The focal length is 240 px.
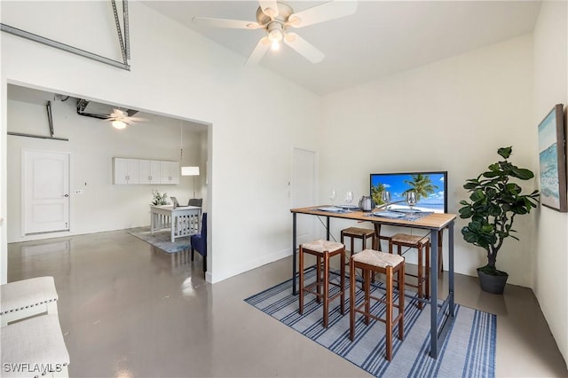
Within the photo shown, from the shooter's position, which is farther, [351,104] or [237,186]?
[351,104]

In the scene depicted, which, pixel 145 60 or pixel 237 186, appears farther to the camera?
pixel 237 186

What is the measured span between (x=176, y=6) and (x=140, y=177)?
573 cm

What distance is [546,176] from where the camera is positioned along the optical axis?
7.27 ft

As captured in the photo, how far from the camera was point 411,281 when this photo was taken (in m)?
3.31

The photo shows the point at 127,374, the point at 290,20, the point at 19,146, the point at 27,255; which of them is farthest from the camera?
the point at 19,146

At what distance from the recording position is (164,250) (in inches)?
188

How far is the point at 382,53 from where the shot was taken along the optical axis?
3.49m

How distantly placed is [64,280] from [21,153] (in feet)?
13.5

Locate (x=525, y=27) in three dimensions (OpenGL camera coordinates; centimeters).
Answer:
(294, 196, -291)

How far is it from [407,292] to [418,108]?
284 cm

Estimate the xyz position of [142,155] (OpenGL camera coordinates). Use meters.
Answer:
(-4.33, 1.02, -7.34)

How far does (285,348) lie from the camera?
199cm

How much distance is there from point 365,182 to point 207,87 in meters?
3.12

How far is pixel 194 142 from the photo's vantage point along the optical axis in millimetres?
8617

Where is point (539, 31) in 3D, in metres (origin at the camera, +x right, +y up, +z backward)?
(2.83, 1.75, -2.66)

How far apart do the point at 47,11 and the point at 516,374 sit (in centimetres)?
463

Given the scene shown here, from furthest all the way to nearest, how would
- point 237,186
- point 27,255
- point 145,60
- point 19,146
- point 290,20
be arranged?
point 19,146, point 27,255, point 237,186, point 145,60, point 290,20

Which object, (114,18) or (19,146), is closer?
(114,18)

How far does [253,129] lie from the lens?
380 centimetres

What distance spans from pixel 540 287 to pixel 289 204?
340 cm

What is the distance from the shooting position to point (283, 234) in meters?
4.43

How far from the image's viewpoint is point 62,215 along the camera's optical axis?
234 inches
